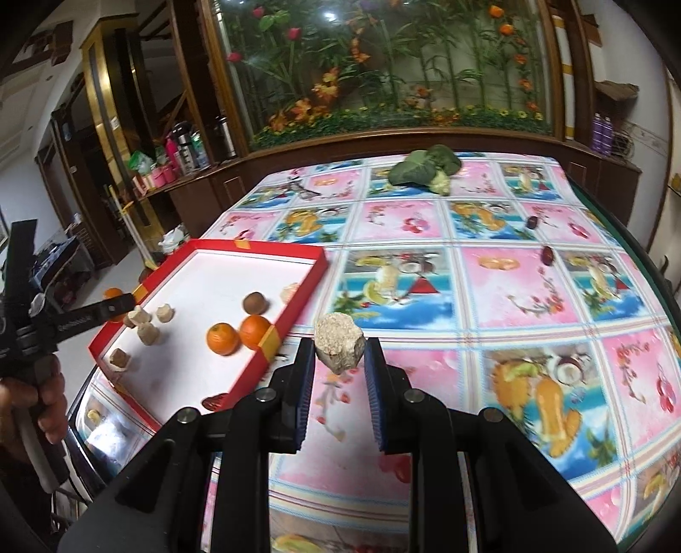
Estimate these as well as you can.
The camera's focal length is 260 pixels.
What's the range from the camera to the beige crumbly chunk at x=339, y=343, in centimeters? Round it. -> Looks like 11cm.
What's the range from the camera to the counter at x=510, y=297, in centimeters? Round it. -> Looks like 22cm.
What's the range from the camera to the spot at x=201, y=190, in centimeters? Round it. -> Looks like 132cm.
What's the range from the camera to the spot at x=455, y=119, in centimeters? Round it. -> Looks like 98cm.
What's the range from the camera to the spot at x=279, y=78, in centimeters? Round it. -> Looks like 103cm.
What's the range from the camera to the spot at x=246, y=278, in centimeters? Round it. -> Looks like 31cm.
